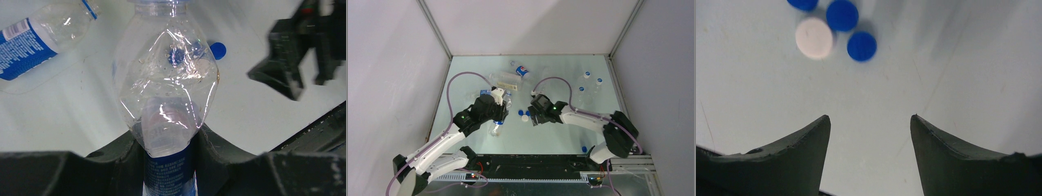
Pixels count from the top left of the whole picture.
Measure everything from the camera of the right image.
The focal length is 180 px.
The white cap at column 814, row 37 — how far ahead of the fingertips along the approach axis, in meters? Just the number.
0.077

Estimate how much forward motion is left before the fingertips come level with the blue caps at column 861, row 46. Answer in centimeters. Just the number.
7.2

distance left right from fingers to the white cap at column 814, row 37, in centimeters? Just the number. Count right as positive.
-5.5

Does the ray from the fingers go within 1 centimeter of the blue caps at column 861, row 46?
no

